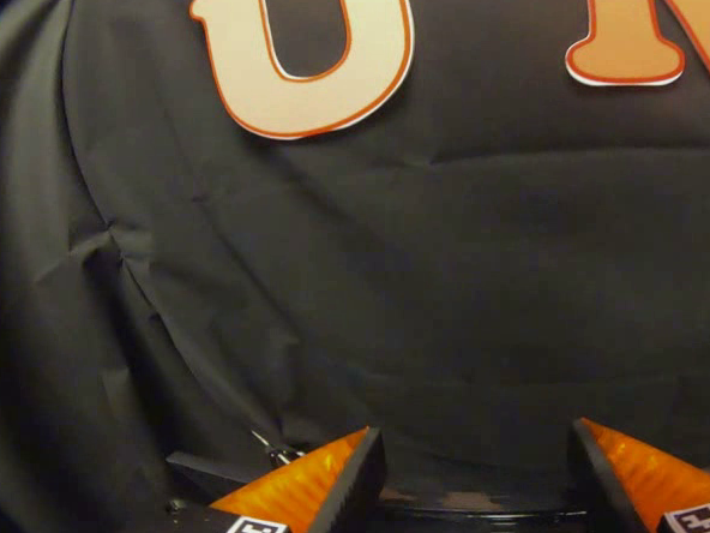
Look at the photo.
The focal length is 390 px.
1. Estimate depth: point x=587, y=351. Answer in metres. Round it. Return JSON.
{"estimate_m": 0.42}
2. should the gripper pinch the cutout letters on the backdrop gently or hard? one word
Gently
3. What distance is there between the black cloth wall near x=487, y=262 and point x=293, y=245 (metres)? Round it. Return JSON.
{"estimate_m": 0.25}
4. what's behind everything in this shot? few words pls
A wrinkled, dark fabric-like backdrop
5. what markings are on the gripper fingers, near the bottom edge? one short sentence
Each finger has a black and white square-patterned tag on it.
